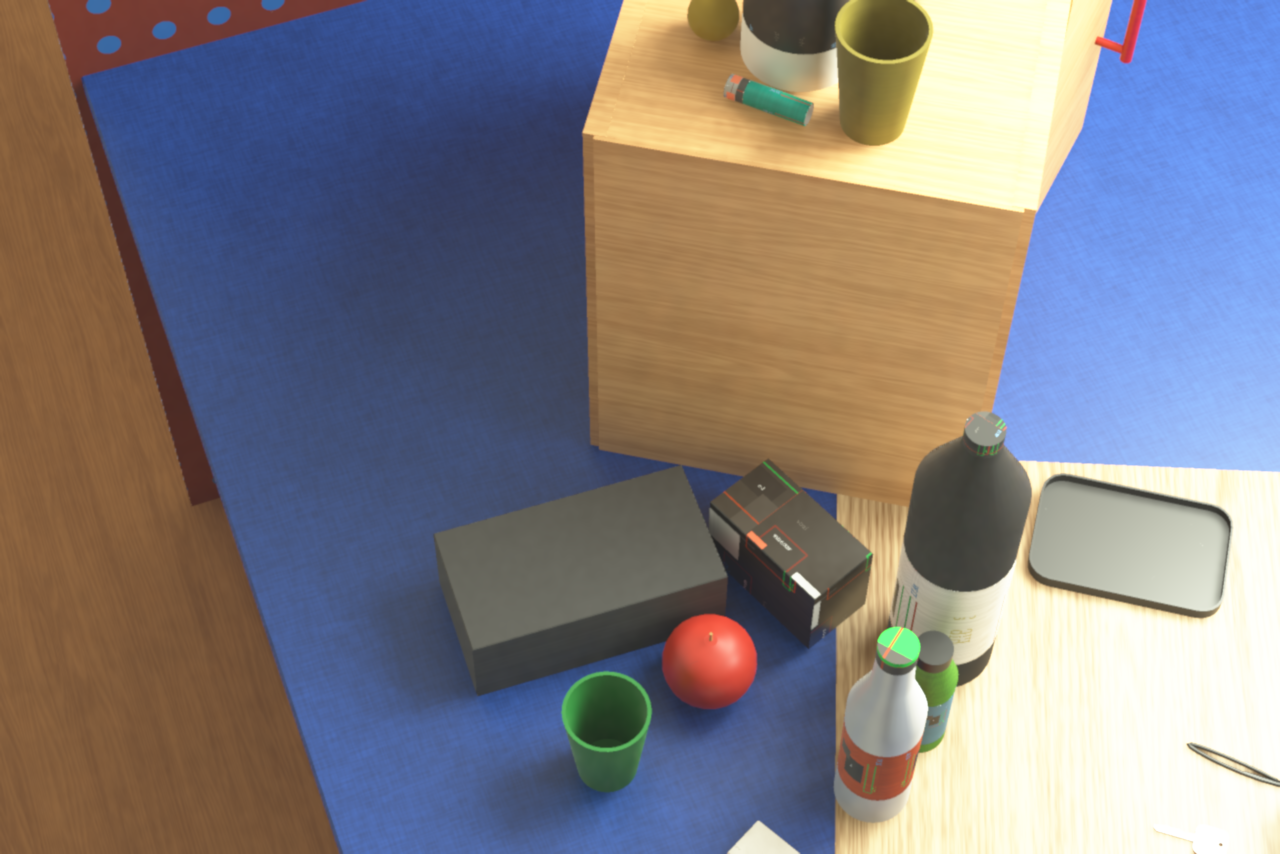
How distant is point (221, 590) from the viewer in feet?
9.44

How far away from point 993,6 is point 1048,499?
1.482ft

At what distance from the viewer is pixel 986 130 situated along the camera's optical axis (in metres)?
1.74

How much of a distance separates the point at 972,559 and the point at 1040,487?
11.74 inches

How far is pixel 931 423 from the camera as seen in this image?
6.317 feet

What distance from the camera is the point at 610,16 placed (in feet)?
7.74

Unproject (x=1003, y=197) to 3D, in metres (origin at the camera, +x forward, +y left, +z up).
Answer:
(1.699, -0.260, 0.164)

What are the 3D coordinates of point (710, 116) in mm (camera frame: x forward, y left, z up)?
(1742, -52, 228)

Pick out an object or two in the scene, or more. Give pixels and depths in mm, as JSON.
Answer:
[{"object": "ball", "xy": [713, 18], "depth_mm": 1754}, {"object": "bottle", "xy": [962, 542], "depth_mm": 1748}]

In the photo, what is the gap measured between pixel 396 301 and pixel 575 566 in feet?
1.24

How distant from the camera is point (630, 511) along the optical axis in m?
1.94

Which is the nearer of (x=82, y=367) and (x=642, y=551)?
(x=642, y=551)

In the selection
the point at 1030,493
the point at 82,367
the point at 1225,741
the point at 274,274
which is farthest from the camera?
the point at 82,367

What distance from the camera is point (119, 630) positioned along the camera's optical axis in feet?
9.34

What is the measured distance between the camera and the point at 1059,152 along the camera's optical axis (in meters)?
2.20

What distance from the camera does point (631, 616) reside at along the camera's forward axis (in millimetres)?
1904

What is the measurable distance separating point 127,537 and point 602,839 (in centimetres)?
123.4

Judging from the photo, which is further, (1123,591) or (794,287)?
(1123,591)
